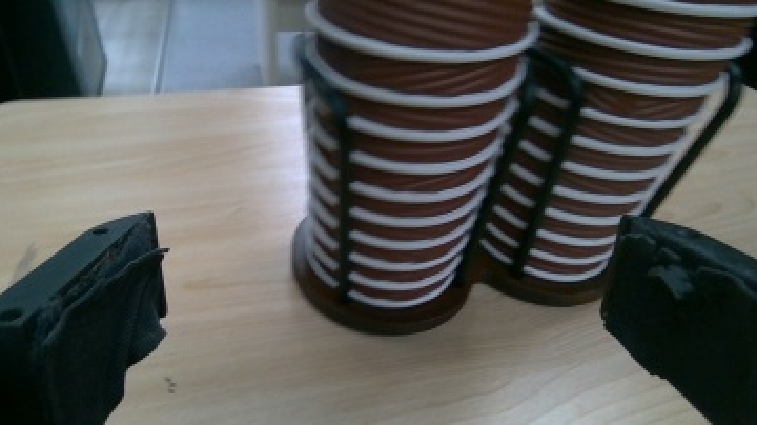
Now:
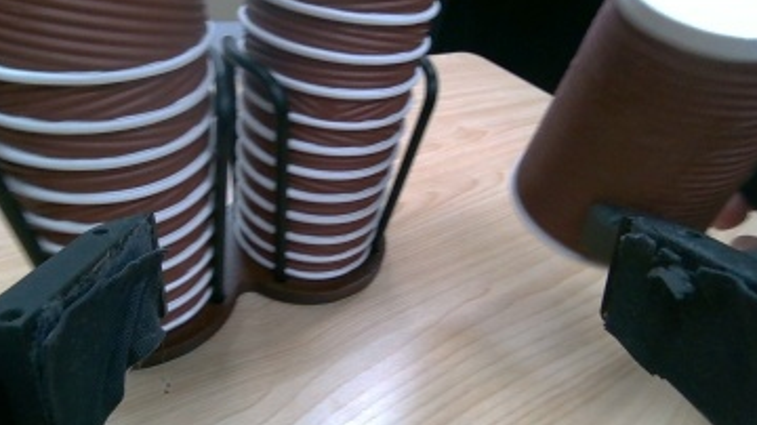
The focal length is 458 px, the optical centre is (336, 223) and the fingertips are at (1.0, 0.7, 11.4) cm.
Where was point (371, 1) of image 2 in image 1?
out of view
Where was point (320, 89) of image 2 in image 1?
[622, 83]
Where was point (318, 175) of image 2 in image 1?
[590, 173]
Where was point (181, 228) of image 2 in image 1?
[457, 209]
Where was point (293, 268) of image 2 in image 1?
[532, 266]
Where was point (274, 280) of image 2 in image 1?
[510, 275]
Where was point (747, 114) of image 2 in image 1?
out of view
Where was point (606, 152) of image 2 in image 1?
out of view
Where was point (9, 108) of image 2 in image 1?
[374, 80]
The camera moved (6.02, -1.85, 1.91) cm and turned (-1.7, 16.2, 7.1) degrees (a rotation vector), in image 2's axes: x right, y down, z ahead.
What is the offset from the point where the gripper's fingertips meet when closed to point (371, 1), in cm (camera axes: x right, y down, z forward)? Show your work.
Same point in image 1: out of view, so can't triangulate
Depth by eye ≈ 17.2 cm
Right of the camera = (x - centre x) × depth / focal length = (371 - 336) × 17.2 / 458 = 1.3 cm
Down from the camera = (y - centre y) × depth / focal length = (1 - 223) × 17.2 / 458 = -8.3 cm
From the fingertips = (right, down, depth) - fingertips = (1.3, -8.3, 17.2) - (1.0, 0.7, 11.4) = (0.3, -9.0, 5.8) cm
Between the fingers? no
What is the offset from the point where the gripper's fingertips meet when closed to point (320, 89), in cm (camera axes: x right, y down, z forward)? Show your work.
Same point in image 1: (622, 83)
Lens distortion: small
With the camera's turn undone = (622, 83) rotated by (1.7, -16.2, -7.1) degrees = (450, 62)
Disparity in x = 450 - 320 = 130 px
Pixels from centre = 450 - 336 = 114 px
Depth = (focal length × move right - pixels from centre × move ahead) / disparity = (458 × 6.02 - 114 × 1.91) / 130 = (2757.16 - 217.74) / 130 = 2539.42 / 130 = 19.5 cm
Right of the camera = (x - centre x) × depth / focal length = (320 - 336) × 19.5 / 458 = -0.7 cm
Down from the camera = (y - centre y) × depth / focal length = (89 - 223) × 19.5 / 458 = -5.7 cm
From the fingertips = (right, down, depth) - fingertips = (-0.7, -5.7, 19.5) - (1.0, 0.7, 11.4) = (-1.7, -6.4, 8.1) cm
Between the fingers? no
